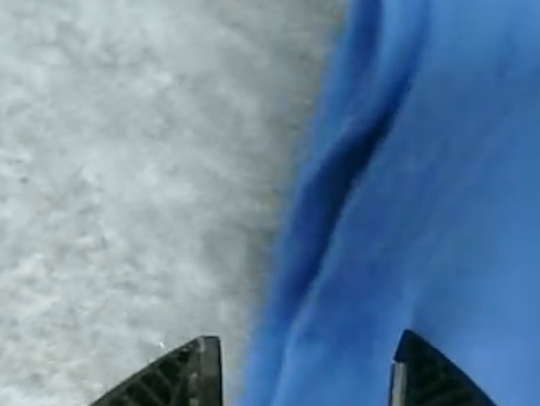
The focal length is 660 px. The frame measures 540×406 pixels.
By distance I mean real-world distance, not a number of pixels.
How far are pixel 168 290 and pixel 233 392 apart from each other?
1.27 inches

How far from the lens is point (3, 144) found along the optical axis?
0.341ft

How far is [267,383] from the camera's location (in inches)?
5.29

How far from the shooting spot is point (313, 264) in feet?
0.38

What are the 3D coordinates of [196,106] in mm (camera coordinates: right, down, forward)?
(-11, -15, 102)

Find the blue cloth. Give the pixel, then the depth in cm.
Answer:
(526, 197), 11.5 cm

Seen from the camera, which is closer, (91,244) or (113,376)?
(91,244)

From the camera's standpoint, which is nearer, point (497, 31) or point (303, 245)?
point (497, 31)

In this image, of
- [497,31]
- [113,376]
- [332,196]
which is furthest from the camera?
[113,376]

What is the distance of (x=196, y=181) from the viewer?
11.0 cm

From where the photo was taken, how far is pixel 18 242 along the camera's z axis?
116 millimetres

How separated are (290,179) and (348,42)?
2.5 cm

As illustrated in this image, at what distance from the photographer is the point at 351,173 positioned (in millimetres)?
104

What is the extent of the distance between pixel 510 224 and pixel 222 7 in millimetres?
63

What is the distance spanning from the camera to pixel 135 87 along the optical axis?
0.327ft

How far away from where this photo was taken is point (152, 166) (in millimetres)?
108

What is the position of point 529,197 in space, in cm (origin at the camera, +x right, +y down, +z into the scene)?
(4.4, -0.1, 11.5)
